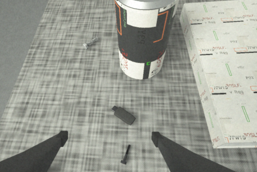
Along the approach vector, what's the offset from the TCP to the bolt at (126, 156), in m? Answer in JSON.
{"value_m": 0.050}
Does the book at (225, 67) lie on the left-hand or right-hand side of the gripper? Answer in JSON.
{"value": "right"}
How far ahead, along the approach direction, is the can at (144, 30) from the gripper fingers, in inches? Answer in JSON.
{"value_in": 1.8}
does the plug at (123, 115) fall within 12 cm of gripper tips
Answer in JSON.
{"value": true}
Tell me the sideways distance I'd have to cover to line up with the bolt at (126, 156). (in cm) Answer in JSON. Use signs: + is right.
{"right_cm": 1.8}
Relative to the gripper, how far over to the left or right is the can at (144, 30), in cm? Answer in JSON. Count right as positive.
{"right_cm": 3.5}
